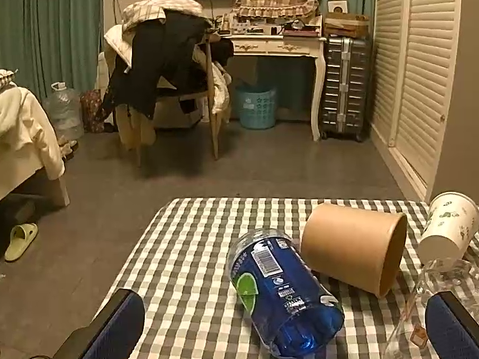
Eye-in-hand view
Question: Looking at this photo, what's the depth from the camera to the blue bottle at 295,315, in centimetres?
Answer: The camera is 23.2 centimetres from the blue bottle at 295,315.

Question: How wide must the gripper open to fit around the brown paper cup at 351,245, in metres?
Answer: About 0.071 metres, judging by the image.

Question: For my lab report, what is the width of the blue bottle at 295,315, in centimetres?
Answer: Approximately 5.9 centimetres.

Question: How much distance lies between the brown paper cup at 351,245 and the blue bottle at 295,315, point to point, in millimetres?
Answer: Roughly 95 millimetres.

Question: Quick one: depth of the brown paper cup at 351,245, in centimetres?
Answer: About 30.2 centimetres from the camera.

